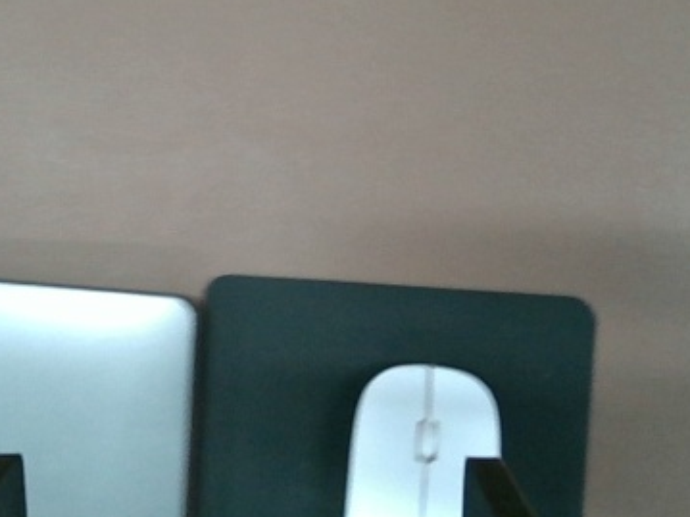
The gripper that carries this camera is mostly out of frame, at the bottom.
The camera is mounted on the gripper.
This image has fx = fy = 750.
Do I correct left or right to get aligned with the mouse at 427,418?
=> Right.
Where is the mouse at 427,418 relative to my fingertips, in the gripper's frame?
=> 6.5 centimeters right, 3.0 centimeters down, 13.0 centimeters forward.
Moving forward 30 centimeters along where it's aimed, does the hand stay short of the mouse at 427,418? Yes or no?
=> No.
